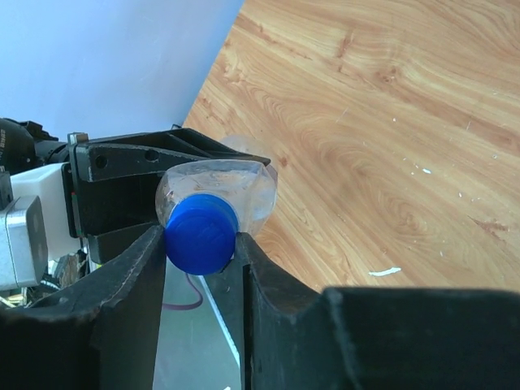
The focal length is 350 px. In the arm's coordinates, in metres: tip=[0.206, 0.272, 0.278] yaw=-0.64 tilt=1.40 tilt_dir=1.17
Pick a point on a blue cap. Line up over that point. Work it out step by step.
Blue cap: pixel (201, 227)
Going straight down, the gripper lands at: (457, 286)
Error right in the image ≈ 0.011 m, after correcting for the viewing angle (in raw pixels, the point is left of the landing spot)
Error up in the image ≈ -0.001 m
Image right, in the arm's axes = (cos(yaw), sin(yaw)) = (cos(-0.64), sin(-0.64)) = (0.802, -0.597)
Image up, in the arm's axes = (-sin(yaw), cos(yaw)) = (0.597, 0.802)
Move = error right · image right + error up · image up = 0.011 · (0.802, -0.597) + (-0.001) · (0.597, 0.802) = (0.008, -0.007) m
Target = tip + move = (0.206, 0.272) + (0.008, -0.007) = (0.214, 0.265) m
Distance to move = √(0.008² + (-0.007)²) = 0.011 m
Lined up before the move (within 0.02 m)? 0.011 < 0.02, so yes
